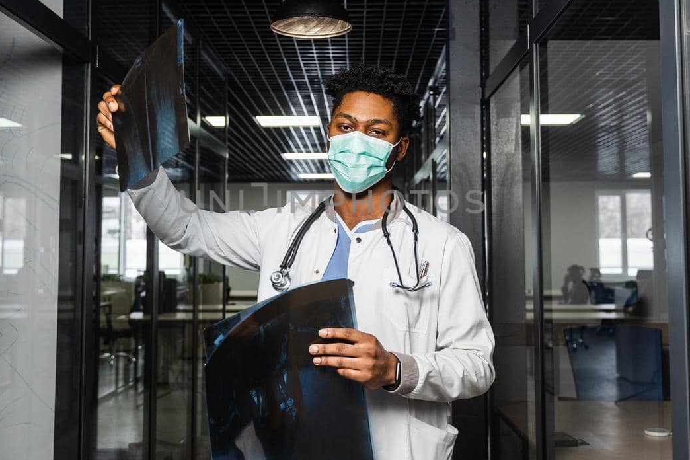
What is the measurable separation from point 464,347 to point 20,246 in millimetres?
1309

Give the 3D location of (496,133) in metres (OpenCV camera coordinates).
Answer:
(0.60, -0.39, 3.16)

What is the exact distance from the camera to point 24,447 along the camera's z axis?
2.30 metres

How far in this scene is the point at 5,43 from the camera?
205 centimetres

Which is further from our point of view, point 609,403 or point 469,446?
point 469,446

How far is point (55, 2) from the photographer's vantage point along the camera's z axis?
2.37 metres

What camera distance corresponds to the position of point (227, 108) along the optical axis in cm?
605

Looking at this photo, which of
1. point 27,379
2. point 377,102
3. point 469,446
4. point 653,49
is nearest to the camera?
point 653,49

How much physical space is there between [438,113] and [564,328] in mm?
2650

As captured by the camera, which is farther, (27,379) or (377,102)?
(27,379)

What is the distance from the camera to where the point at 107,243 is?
9.79ft

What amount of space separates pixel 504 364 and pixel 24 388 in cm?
165

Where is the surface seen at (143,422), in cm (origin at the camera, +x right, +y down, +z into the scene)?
(-90, 86, 355)

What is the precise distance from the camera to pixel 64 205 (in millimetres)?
2523

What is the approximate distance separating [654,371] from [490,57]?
1915mm

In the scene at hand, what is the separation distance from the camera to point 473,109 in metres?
3.35

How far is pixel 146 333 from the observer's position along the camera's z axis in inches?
141

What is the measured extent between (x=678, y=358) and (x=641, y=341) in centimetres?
45

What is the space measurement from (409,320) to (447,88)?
2005 mm

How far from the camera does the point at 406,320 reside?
1741mm

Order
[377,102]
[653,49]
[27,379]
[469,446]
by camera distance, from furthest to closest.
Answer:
[469,446], [27,379], [377,102], [653,49]

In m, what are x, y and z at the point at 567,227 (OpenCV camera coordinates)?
(0.60, -0.01, 2.16)

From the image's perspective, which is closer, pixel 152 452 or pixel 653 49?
pixel 653 49
